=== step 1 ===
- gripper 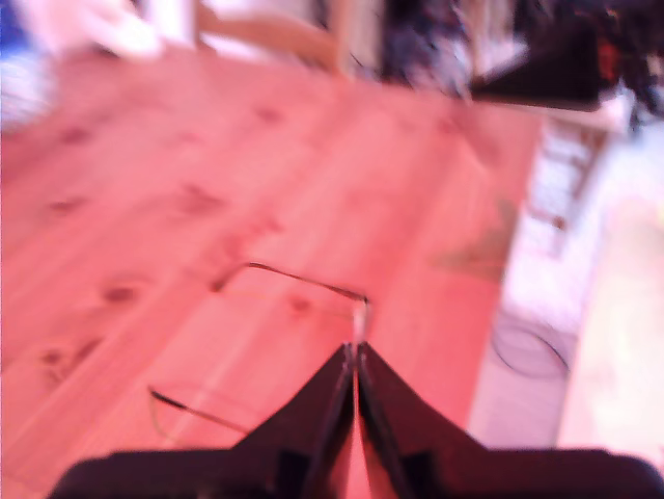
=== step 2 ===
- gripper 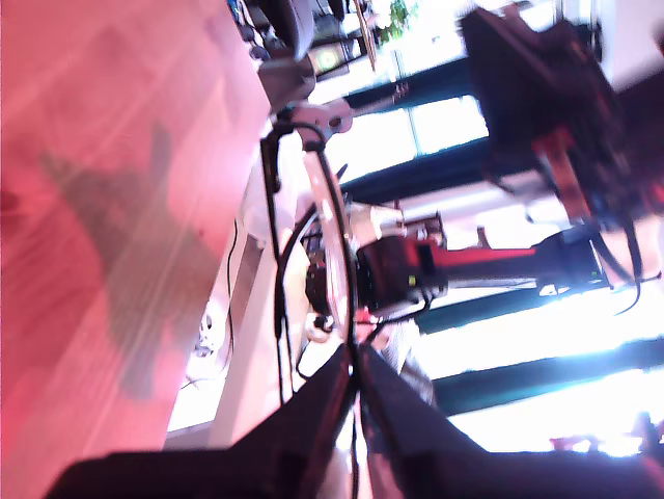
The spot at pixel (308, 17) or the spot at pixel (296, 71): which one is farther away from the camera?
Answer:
The spot at pixel (296, 71)
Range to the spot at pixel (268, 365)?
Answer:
40.7 cm
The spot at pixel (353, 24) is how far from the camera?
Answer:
289.3 cm
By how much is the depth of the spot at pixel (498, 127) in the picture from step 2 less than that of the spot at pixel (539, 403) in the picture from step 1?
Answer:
6.2 cm
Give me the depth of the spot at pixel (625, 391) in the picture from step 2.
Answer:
333.5 cm
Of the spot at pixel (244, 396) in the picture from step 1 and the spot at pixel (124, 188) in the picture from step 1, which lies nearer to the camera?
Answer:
The spot at pixel (244, 396) in the picture from step 1
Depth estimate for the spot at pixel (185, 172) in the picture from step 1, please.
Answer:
52.5 cm
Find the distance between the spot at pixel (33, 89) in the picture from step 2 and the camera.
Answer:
23.3 cm
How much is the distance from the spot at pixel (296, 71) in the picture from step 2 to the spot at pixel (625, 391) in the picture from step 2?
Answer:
310.7 cm
